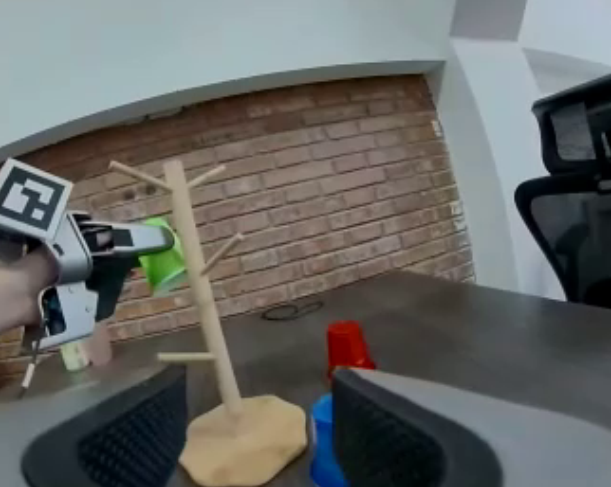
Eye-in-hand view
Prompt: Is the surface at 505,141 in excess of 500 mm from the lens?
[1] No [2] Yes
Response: 2

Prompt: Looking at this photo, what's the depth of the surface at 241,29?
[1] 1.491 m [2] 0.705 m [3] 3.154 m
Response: 2

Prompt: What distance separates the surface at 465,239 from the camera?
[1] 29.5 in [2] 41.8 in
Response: 2

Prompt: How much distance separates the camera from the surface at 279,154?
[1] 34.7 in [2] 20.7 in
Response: 1

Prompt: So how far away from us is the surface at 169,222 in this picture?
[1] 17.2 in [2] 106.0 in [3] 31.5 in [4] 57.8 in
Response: 3

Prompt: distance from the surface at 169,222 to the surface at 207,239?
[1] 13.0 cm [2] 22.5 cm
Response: 1

